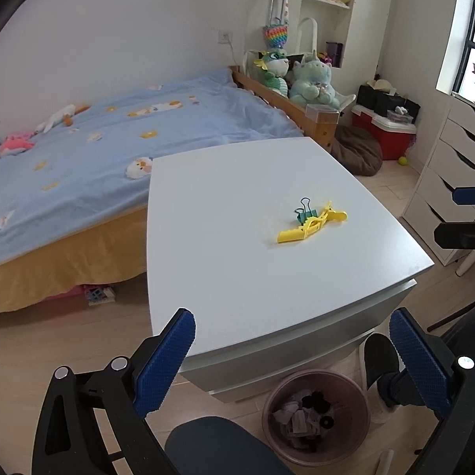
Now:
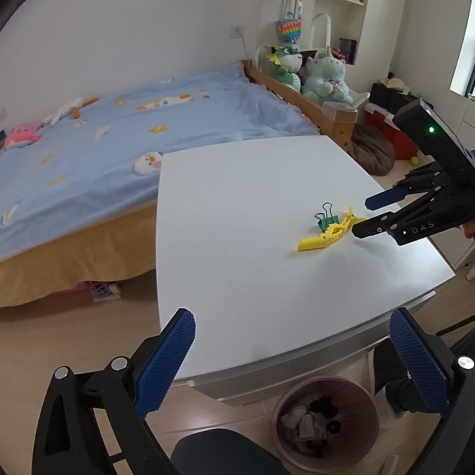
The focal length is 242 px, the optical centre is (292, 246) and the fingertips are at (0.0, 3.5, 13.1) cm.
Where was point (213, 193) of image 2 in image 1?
[200, 194]
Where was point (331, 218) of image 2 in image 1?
[309, 212]
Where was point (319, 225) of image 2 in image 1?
[298, 219]
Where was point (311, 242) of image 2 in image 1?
[290, 235]
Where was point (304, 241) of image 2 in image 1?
[283, 234]
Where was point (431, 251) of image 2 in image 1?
[408, 239]
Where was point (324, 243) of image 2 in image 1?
[302, 235]
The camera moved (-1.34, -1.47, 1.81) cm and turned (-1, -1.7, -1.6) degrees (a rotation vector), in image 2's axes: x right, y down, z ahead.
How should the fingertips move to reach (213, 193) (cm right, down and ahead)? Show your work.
In image 1: (200, 194)
Lens distortion: small
Without the rotation = (200, 194) rotated by (1, 1.7, 1.6) degrees = (209, 188)
Shift in y = 188 - 193 = -5 px, too small to triangulate
Depth by eye ≈ 31.8 cm
Right of the camera ≈ -11.0 cm
Down from the camera ≈ -7.3 cm
From the fingertips = (right, down, depth) - fingertips = (-11.0, -7.3, 31.8) - (0.0, 3.5, 13.1) = (-11.0, -10.8, 18.7) cm
Is that point where the fingertips would close? no
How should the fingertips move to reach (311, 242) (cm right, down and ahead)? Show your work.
In image 1: (290, 235)
Lens distortion: small
Without the rotation = (290, 235) rotated by (1, 1.7, 1.6) degrees = (298, 231)
Shift in x = 298 - 311 = -13 px
Pixels from centre = 298 - 292 = 6 px
Depth = (focal length × move right - pixels from centre × move ahead) / shift = (242 × (-1.34) - 6 × 1.81) / (-13) = (-324.28 - 10.86) / (-13) = -335.14 / (-13) = 25.8 cm
Right of the camera = (x - centre x) × depth / focal length = (311 - 292) × 25.8 / 242 = 2.0 cm
Down from the camera = (y - centre y) × depth / focal length = (242 - 246) × 25.8 / 242 = -0.4 cm
From the fingertips = (right, down, depth) - fingertips = (2.0, -0.4, 25.8) - (0.0, 3.5, 13.1) = (2.0, -3.9, 12.7) cm
Is that point where the fingertips would close? no
